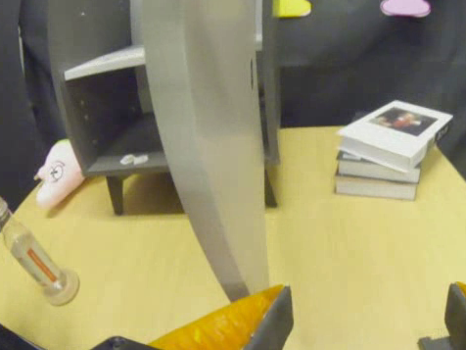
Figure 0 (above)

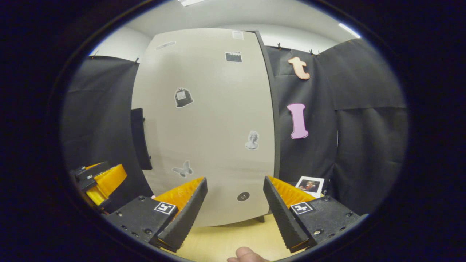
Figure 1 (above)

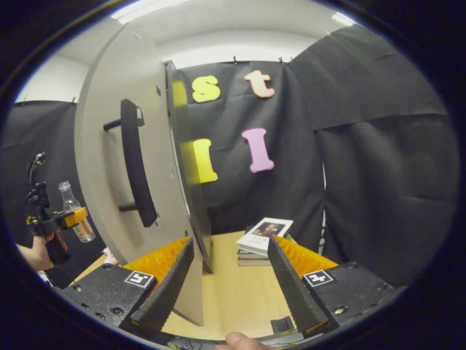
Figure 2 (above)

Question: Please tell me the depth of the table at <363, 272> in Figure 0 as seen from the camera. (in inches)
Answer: Close to 15.5 inches.

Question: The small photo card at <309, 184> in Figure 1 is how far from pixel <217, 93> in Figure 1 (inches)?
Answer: Just about 24.5 inches.

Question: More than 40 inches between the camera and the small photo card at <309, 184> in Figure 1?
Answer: No.

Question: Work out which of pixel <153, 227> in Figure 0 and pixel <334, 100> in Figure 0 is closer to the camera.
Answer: Pixel <153, 227> in Figure 0 is closer to the camera.

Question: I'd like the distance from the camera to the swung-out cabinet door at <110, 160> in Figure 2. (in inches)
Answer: Approximately 4.7 inches.

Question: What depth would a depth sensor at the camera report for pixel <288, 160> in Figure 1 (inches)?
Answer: About 26.6 inches from the camera.

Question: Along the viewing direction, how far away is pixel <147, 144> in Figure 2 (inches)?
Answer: 9.3 inches from the camera.

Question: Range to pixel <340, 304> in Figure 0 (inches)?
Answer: Roughly 14.2 inches.

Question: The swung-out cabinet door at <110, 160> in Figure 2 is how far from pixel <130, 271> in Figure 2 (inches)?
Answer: That's roughly 4.7 inches.

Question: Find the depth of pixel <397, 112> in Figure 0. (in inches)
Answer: About 22.2 inches from the camera.

